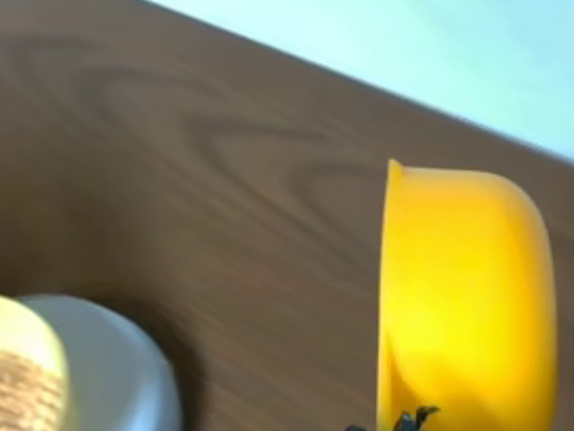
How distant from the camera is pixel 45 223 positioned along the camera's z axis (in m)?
0.488

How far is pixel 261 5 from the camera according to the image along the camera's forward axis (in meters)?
0.550

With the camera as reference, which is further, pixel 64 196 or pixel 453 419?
pixel 64 196

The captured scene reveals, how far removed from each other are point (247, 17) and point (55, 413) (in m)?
0.352

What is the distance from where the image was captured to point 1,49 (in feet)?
2.014

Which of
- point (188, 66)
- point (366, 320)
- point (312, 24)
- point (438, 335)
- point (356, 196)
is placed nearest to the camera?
point (438, 335)

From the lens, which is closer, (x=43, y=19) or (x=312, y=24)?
(x=312, y=24)

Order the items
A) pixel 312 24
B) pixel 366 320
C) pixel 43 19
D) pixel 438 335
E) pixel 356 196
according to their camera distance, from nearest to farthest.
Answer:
1. pixel 438 335
2. pixel 366 320
3. pixel 356 196
4. pixel 312 24
5. pixel 43 19

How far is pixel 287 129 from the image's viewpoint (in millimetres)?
520

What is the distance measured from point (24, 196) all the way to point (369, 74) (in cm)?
26.8

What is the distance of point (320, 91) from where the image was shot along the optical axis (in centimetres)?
54.3

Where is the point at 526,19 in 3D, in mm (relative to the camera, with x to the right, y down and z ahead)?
(149, -121, 414)

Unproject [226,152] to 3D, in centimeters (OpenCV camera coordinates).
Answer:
(-4.3, -4.6, 51.3)

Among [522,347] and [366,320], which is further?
[366,320]

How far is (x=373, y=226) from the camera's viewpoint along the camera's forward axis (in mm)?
455

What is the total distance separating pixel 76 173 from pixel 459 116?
0.929 ft

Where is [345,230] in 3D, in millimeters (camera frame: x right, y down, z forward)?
(41, 10, 457)

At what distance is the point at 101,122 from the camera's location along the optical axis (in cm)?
54.6

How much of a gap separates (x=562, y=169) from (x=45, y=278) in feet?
1.177

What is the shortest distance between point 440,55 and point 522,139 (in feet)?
0.278

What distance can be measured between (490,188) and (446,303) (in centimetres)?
2.7

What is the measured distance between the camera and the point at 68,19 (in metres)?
0.631

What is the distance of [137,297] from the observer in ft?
1.449
